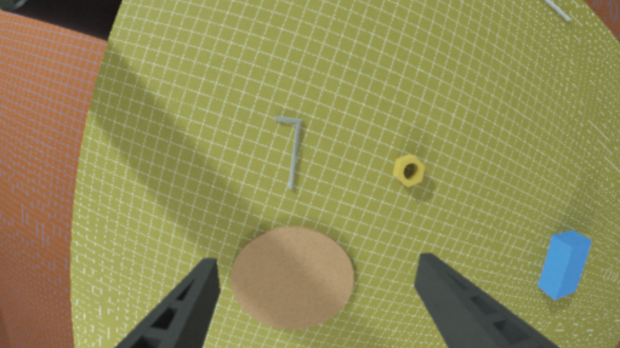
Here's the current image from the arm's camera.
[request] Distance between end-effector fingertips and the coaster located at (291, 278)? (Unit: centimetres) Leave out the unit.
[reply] 13.2
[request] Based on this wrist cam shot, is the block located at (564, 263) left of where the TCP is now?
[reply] No
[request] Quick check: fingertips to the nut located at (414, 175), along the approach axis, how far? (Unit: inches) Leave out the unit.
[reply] 4.4
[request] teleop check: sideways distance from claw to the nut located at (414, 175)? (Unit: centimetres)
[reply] 7.8 to the right
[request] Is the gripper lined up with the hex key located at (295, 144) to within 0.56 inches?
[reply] No
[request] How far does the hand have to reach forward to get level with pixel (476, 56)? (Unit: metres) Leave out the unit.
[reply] 0.118
